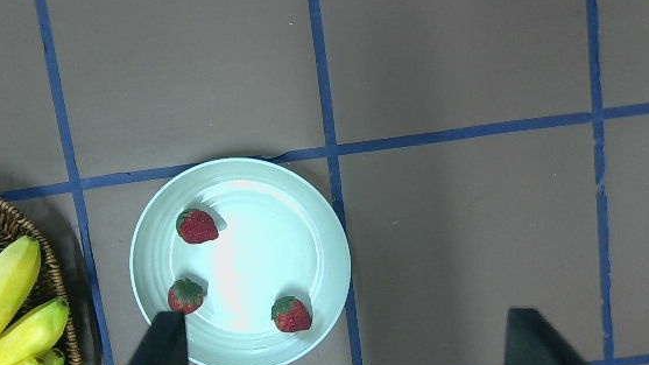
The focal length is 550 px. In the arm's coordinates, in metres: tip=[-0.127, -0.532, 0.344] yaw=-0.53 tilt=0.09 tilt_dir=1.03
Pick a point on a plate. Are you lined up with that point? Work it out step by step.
Plate: pixel (262, 226)
Spot straight below the gripper: (327, 188)
Gap right in the picture ≈ -0.059 m
Gap up in the picture ≈ -0.034 m
Picture right, in the arm's axes = (cos(yaw), sin(yaw)) = (cos(-0.53), sin(-0.53)) = (0.863, -0.506)
Picture up, in the arm's axes = (-sin(yaw), cos(yaw)) = (0.506, 0.863)
Move = gap right × picture right + gap up × picture up = -0.059 × (0.863, -0.506) + (-0.034) × (0.506, 0.863) = (-0.068, 0.001) m
Target = tip + move = (-0.127, -0.532) + (-0.068, 0.001) = (-0.195, -0.531) m
Length of the move = √((-0.068)² + 0.001²) = 0.068 m
Lined up (within 0.02 m)? 0.068 ≥ 0.02, so no
